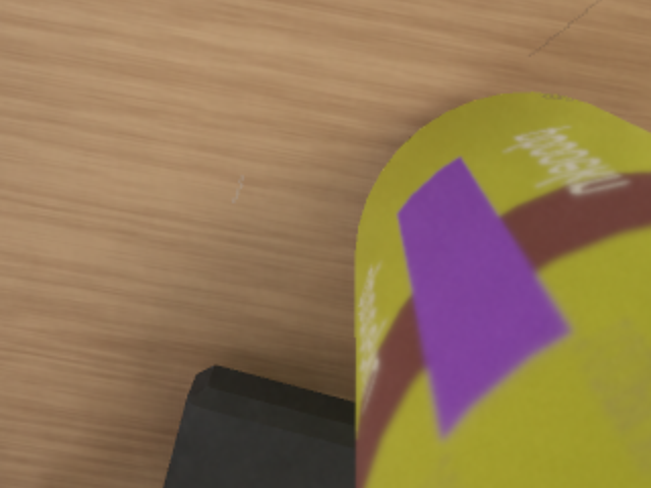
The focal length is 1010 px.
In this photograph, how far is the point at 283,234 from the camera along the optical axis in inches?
6.60

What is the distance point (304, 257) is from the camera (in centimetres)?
16.9

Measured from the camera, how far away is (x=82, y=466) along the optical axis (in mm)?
179

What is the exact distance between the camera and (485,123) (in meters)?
0.134

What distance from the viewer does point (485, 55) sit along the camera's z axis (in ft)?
0.525

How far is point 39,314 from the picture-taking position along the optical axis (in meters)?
0.172

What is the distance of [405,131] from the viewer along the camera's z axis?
0.535 ft

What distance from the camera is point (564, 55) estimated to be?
16.0 centimetres
